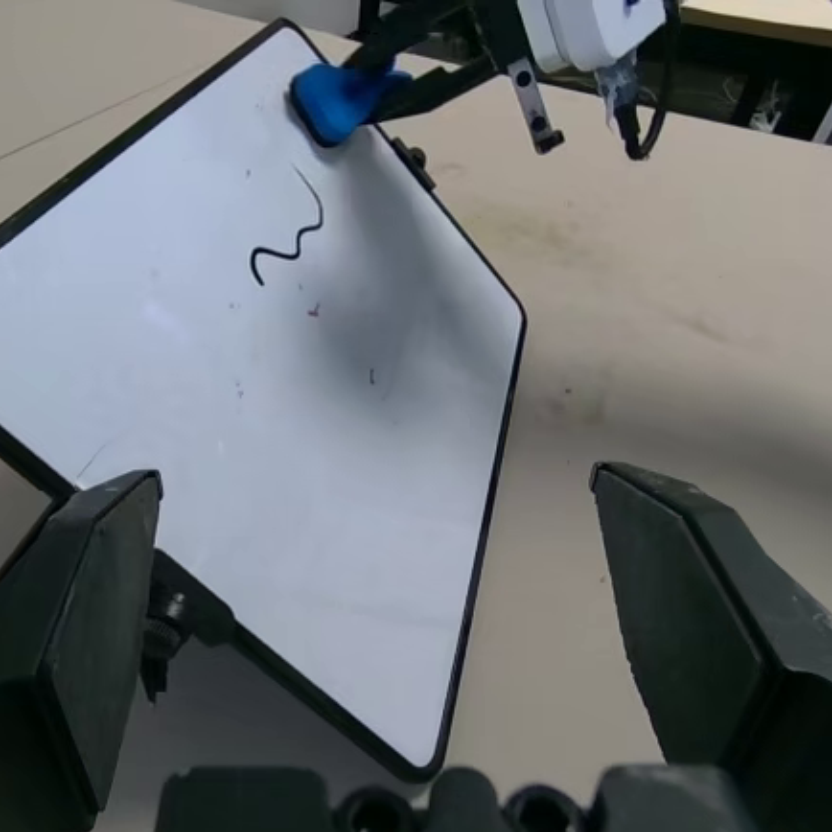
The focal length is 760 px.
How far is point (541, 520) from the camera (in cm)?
13.9
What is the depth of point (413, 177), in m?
0.161
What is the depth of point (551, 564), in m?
0.132
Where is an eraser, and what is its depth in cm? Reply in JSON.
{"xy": [332, 94], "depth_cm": 13.4}
